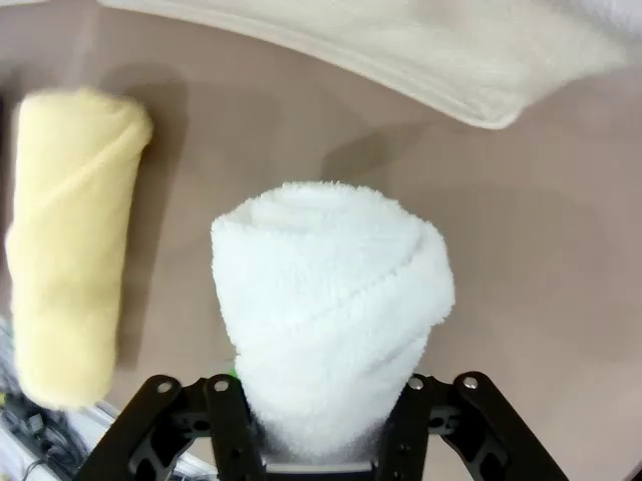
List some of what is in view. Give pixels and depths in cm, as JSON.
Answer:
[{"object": "white towel", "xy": [331, 302], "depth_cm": 8.2}]

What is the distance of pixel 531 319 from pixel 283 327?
0.167 m

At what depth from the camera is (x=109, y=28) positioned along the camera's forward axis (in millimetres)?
183

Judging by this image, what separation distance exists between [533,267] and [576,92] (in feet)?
0.330

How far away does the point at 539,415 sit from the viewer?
7.87 inches

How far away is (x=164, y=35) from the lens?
18.0 cm

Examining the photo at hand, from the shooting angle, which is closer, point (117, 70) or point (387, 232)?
point (387, 232)

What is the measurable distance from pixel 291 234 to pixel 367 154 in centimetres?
10.6

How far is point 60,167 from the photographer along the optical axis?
14.0cm

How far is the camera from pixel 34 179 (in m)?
0.137

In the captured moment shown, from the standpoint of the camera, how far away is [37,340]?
0.556ft

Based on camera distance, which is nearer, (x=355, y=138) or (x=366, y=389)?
(x=366, y=389)

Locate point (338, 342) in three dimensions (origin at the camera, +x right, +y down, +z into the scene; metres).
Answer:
(0.004, 0.022, 0.083)

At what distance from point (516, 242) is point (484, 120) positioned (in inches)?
2.63

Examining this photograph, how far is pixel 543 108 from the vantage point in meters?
0.155

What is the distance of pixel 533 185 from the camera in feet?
0.550

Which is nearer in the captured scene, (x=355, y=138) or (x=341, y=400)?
(x=341, y=400)

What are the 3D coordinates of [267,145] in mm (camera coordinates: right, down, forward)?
(-29, -54, 187)
